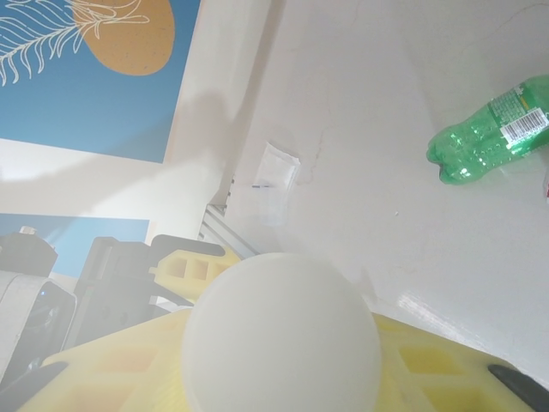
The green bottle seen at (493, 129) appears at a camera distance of 11.7 inches.
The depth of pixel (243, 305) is 2.9 inches.
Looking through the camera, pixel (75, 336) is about 6.5 inches away.
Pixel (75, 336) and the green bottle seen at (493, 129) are 13.7 inches apart.
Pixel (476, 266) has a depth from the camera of 13.8 inches.
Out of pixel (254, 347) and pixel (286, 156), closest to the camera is pixel (254, 347).
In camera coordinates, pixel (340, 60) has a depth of 20.2 inches.
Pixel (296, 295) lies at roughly 2.9 inches from the camera.
